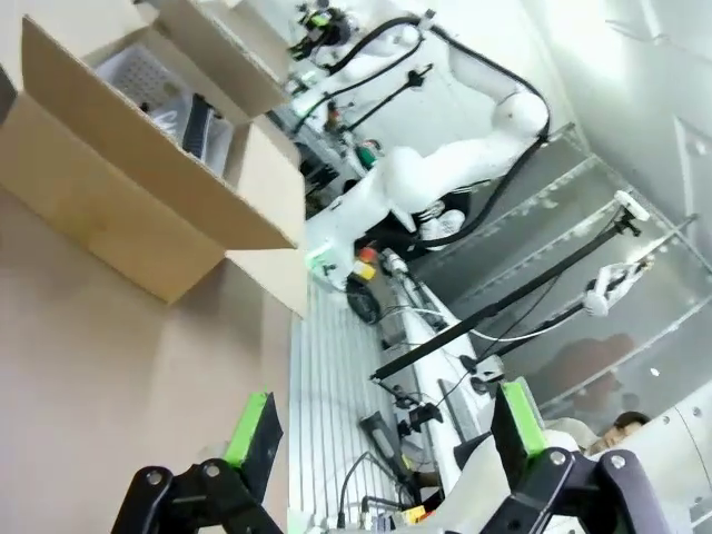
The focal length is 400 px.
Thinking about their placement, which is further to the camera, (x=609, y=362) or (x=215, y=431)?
(x=609, y=362)

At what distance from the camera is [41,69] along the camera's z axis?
203 mm

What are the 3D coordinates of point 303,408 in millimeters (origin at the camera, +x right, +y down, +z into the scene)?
(-97, 249, 709)

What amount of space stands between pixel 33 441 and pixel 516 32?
134.44 inches

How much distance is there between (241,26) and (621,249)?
287.9 centimetres

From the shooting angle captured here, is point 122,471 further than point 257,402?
Yes

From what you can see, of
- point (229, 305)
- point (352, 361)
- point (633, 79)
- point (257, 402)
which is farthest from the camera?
point (633, 79)

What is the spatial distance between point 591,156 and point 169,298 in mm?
3699

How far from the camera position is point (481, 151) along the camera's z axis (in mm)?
888

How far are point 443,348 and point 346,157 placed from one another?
1176mm

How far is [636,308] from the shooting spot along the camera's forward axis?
7.492ft

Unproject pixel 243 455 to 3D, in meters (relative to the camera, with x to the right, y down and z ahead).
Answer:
(-0.032, 0.052, 0.103)

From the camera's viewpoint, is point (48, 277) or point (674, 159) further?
point (674, 159)

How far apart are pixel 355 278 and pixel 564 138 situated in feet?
10.52

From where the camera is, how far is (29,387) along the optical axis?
0.22 m

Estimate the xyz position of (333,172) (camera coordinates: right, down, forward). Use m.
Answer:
(-0.118, -0.511, 2.023)

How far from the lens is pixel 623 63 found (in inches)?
80.07

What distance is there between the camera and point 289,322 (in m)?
0.58

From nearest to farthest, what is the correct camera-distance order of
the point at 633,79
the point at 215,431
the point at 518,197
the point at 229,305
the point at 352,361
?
the point at 215,431 → the point at 229,305 → the point at 352,361 → the point at 633,79 → the point at 518,197

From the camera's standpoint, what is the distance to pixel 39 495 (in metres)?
0.18

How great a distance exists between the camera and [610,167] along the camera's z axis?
290.7 cm

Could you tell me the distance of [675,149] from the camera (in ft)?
6.69

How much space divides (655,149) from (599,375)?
166.9 cm
